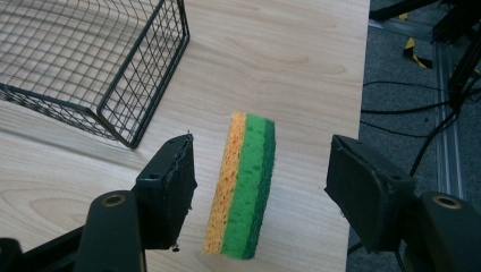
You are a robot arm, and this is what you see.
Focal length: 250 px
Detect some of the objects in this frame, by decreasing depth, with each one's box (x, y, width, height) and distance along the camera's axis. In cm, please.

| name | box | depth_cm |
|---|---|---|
| black wire basket | [0, 0, 189, 148] | 26.1 |
| green and orange sponge | [203, 111, 73, 149] | 11.8 |

